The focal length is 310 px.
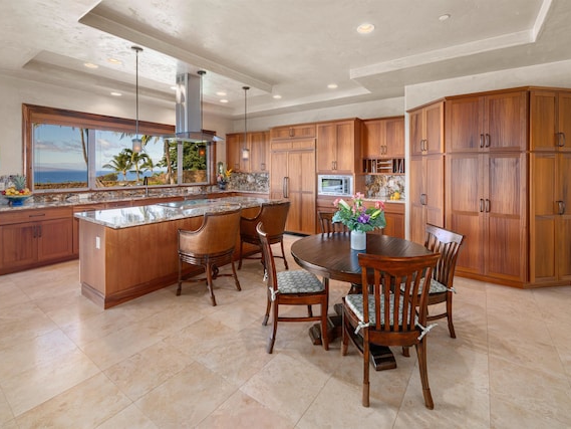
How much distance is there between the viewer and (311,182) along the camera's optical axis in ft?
21.9

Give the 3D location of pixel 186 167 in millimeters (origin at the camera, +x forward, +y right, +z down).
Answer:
(7595, -2405, -1149)

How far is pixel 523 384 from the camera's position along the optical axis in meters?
2.03

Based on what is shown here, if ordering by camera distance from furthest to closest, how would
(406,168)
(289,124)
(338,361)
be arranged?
(289,124) → (406,168) → (338,361)

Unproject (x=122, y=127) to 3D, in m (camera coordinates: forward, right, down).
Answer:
(6.10, -3.15, -1.70)

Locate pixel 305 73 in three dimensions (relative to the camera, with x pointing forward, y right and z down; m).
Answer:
(4.95, 0.33, -2.25)

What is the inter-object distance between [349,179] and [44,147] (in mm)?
5445

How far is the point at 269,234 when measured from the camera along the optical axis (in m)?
4.38

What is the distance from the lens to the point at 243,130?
8.36m

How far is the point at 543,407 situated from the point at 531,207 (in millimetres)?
2576

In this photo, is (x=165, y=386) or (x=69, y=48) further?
(x=69, y=48)

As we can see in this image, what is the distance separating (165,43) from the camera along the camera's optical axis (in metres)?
3.83

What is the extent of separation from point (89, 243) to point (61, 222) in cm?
198

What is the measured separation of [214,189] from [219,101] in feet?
7.45

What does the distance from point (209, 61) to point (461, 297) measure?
14.7 ft

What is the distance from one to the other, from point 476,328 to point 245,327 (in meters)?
2.12

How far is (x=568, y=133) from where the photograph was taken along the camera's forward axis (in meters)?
3.58

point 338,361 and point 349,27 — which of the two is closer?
point 338,361

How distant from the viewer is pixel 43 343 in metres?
2.62

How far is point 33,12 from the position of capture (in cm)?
291

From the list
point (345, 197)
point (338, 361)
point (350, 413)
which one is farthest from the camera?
point (345, 197)

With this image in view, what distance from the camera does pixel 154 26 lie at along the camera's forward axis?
11.3 ft

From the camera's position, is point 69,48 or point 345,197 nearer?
point 69,48
